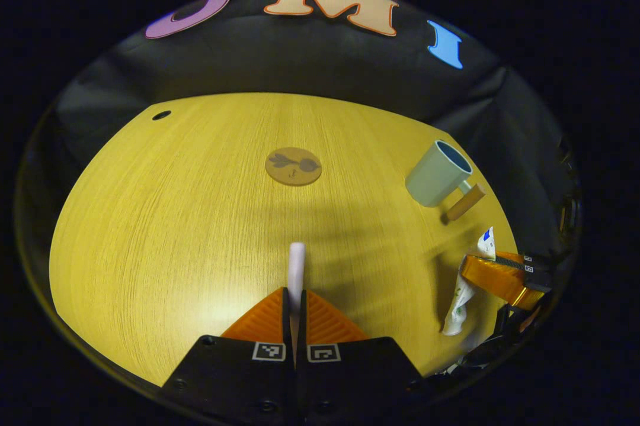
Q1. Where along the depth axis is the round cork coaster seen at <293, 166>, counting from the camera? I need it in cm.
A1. 26.6 centimeters or so.

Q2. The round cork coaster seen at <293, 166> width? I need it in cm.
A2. Best guess: 8.2 centimeters.

